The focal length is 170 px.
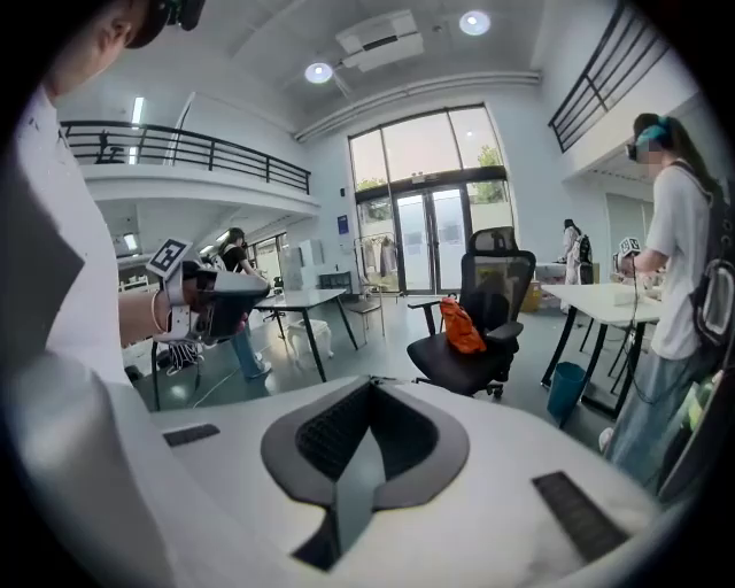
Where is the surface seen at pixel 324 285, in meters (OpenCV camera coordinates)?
(-1.149, -0.112, 4.483)

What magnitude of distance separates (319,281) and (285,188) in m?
2.41

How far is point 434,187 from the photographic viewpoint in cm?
334.4

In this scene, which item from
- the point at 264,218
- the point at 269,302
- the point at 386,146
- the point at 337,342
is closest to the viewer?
the point at 269,302

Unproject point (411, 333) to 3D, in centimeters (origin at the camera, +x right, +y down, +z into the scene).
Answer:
(56.5, 57.1, 217.7)

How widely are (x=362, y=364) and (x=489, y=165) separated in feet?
14.36

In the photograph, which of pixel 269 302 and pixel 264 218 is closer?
pixel 269 302

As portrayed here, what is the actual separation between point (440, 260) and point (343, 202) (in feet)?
8.89

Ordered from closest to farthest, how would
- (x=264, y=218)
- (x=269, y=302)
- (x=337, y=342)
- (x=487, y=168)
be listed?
(x=269, y=302)
(x=337, y=342)
(x=487, y=168)
(x=264, y=218)

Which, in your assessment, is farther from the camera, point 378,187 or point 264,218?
point 264,218

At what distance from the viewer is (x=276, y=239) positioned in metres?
5.46

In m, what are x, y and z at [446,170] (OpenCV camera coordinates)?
(1.706, -2.607, 3.176)

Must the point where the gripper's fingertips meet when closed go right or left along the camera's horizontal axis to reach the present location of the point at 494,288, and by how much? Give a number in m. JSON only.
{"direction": "right", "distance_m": 0.787}

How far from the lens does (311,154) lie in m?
4.12

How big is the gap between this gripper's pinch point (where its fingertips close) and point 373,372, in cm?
155.7

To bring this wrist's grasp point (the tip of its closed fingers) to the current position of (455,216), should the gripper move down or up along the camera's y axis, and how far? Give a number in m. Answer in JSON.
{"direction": "up", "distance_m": 1.633}

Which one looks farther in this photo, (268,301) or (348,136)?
(348,136)

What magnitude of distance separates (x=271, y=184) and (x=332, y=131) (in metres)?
2.47

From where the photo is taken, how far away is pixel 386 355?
1758mm

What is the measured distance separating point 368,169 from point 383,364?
441.8cm

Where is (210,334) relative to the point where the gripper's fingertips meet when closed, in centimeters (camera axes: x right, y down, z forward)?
(-22.5, 1.4, 9.3)

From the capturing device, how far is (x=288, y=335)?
174.5 cm

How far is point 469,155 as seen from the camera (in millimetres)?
2896

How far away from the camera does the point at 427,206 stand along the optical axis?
3546 millimetres

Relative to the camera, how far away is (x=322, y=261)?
4.59m

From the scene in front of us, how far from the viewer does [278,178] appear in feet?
11.34

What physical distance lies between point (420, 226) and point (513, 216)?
2.00 meters
